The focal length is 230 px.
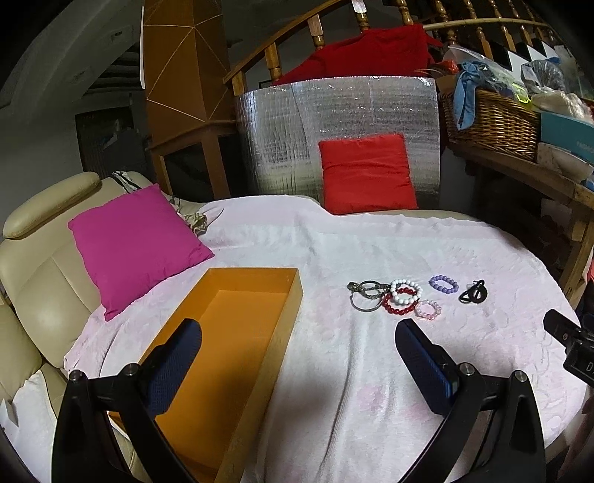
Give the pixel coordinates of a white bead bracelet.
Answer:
[405,291]

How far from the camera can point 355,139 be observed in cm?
94.9

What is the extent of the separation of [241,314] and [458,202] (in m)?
1.202

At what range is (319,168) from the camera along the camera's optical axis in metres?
1.099

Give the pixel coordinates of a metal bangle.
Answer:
(365, 293)

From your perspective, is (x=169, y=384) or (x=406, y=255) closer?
(x=169, y=384)

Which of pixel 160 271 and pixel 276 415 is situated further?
pixel 160 271

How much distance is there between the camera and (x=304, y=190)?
3.866ft

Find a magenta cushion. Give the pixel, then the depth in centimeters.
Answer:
(134, 245), 53.7 centimeters

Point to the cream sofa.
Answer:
(36,260)

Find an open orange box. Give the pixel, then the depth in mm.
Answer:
(238,334), 372 mm

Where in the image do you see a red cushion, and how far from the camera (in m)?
(368, 174), 0.890 m

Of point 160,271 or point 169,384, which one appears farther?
point 160,271

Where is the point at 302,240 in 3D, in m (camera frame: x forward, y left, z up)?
(0.653, -0.017, 0.043)

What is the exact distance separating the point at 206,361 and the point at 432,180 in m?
1.191

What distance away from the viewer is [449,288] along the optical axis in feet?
1.197

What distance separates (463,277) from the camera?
0.389 m

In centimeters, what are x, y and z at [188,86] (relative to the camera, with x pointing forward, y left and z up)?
(77.5, 51.6, 80.4)

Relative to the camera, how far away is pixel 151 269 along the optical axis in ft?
1.792

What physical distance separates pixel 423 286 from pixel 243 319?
0.349 metres

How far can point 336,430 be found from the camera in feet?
0.702

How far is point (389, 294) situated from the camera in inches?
15.24

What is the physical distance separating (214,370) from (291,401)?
0.434 ft
